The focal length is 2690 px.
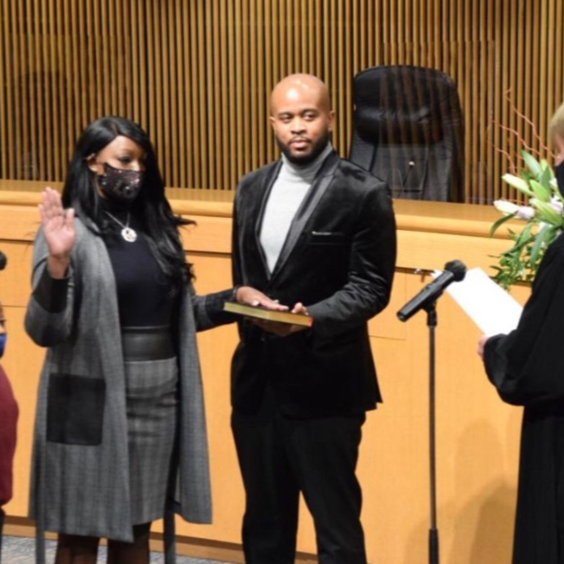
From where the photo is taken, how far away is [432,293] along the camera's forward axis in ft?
20.6

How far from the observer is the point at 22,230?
9.35 metres

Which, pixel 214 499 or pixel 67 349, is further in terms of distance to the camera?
pixel 214 499

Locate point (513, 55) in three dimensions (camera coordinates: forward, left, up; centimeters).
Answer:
(1119, -96, 94)

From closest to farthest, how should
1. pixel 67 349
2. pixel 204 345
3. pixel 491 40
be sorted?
1. pixel 67 349
2. pixel 204 345
3. pixel 491 40

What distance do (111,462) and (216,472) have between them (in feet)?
8.45

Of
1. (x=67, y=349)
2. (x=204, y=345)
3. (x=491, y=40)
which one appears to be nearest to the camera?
(x=67, y=349)

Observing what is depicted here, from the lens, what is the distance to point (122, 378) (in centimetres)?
665

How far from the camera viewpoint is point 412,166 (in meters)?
10.1

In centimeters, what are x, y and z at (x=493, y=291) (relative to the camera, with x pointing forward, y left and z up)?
(619, -49, -2)

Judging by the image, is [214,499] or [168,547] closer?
[168,547]

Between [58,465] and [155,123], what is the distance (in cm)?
546

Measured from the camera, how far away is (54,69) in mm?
11511

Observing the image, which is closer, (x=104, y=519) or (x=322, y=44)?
(x=104, y=519)

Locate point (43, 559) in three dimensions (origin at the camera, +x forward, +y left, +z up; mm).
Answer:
(6852, 609, -707)

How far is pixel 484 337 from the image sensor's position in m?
6.04

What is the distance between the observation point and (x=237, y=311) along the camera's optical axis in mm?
6649

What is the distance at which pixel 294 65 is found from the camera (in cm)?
1156

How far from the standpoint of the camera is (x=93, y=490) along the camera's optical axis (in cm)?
668

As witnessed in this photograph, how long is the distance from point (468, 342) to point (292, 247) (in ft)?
4.35

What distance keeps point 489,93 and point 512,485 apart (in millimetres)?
2791

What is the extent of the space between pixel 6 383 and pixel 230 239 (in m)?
2.19

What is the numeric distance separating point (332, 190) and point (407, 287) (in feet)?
4.42
